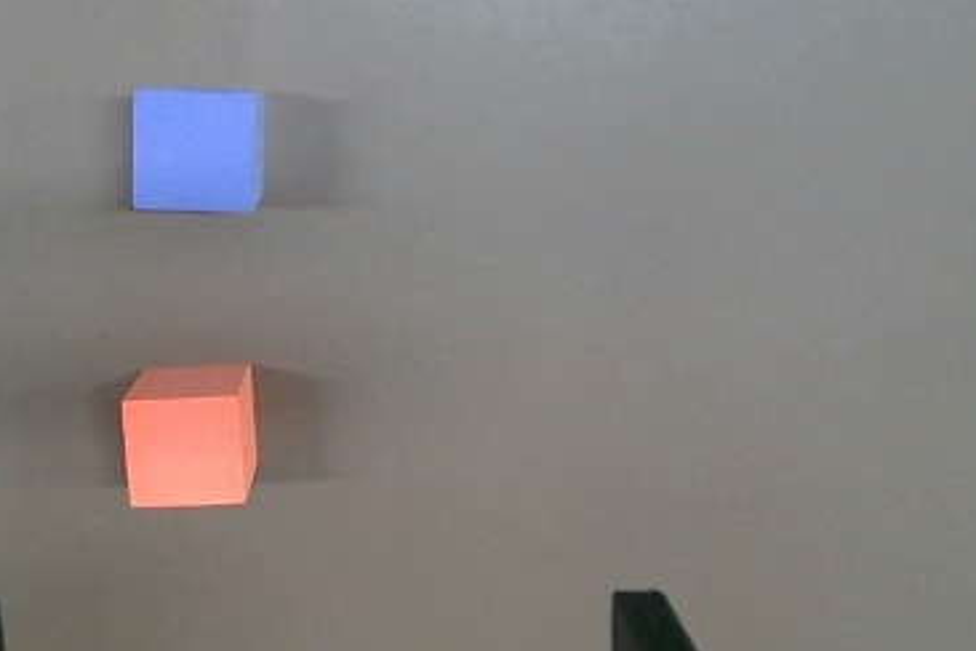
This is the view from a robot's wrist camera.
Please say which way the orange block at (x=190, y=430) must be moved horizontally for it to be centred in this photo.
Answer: Right.
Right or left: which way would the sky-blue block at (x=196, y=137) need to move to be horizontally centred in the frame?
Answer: Right.
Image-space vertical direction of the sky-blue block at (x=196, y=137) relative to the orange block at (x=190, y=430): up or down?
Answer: Up.
